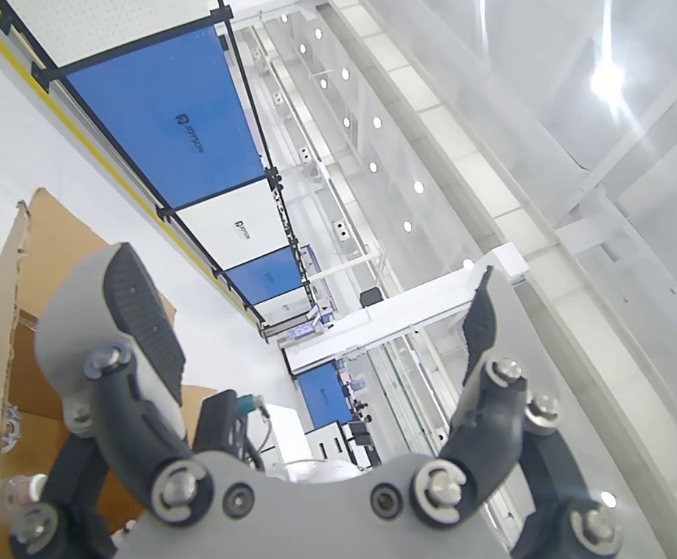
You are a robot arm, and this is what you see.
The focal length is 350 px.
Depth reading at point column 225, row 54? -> The z-distance from the camera to point column 225, row 54 is 2.08 m.
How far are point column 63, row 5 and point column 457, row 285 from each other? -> The segment joining point column 63, row 5 and point column 457, row 285 has a length of 5.79 m.
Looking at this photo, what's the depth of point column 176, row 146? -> Point column 176, row 146 has a depth from the camera of 2.49 m.
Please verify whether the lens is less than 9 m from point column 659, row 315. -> Yes
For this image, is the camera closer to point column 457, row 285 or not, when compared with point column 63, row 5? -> No
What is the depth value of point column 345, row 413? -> In this image, the depth of point column 345, row 413 is roughly 6.42 m.
